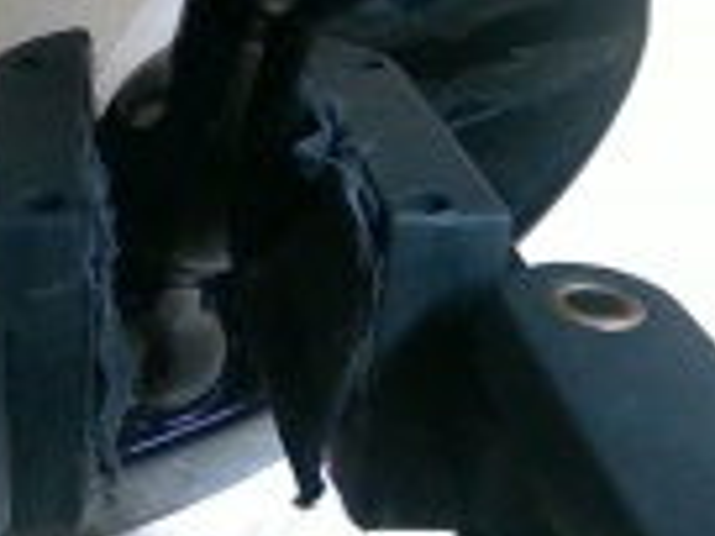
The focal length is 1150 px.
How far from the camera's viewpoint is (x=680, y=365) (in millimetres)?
77

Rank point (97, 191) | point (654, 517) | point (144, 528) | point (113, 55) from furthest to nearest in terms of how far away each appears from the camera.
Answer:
point (113, 55), point (144, 528), point (97, 191), point (654, 517)

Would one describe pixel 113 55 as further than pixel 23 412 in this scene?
Yes

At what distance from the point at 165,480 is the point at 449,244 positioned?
4.3 centimetres

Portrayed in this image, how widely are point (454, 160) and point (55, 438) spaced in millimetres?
37

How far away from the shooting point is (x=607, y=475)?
6.7 cm

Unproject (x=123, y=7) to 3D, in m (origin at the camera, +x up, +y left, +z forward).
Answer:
(0.037, 0.033, 0.159)

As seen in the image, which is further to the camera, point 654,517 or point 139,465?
point 139,465

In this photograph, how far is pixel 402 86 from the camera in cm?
10.3

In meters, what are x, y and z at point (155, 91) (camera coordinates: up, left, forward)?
(0.015, 0.017, 0.095)

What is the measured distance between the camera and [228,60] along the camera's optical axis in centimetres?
8.8

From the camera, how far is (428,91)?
15.0 centimetres

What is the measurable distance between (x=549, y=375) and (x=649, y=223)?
3.72 inches

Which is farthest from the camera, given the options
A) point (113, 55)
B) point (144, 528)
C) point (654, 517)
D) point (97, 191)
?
point (113, 55)

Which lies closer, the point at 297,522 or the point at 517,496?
the point at 517,496

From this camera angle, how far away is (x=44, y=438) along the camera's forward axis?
3.21 inches

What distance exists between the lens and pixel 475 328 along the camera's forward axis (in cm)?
8.4

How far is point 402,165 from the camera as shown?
8.9cm

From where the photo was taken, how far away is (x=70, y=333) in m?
0.080

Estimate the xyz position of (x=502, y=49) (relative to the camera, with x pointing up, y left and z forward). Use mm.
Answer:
(30, -19, 163)

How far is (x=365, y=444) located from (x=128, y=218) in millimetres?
27
